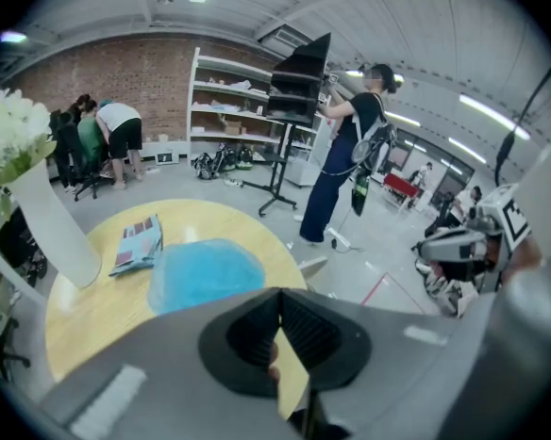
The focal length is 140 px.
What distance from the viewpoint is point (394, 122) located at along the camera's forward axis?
403.8 centimetres

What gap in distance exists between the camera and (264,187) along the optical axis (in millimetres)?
1952

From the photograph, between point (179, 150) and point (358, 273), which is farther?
point (179, 150)

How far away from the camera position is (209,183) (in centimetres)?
195.7

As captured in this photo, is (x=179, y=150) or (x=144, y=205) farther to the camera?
(x=179, y=150)

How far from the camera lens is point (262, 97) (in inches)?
84.93

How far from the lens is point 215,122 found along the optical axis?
2386 millimetres

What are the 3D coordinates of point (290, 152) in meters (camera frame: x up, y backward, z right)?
(1.843, -3.613, 0.395)

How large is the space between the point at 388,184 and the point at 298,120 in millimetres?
3441

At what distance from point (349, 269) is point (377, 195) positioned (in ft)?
11.869

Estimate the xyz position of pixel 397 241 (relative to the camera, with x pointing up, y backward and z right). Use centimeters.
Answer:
(-37.0, -191.8, 202.4)

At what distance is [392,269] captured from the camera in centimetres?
137.7

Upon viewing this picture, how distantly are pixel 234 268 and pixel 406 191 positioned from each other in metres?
4.263

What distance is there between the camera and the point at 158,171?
6.342 ft

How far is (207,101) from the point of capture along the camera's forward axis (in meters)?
2.067

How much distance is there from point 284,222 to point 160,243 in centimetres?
140.2

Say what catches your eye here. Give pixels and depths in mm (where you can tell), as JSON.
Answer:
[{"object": "person", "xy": [346, 156], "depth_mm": 935}, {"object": "blue ball", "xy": [206, 272]}]

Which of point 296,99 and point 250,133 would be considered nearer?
point 296,99
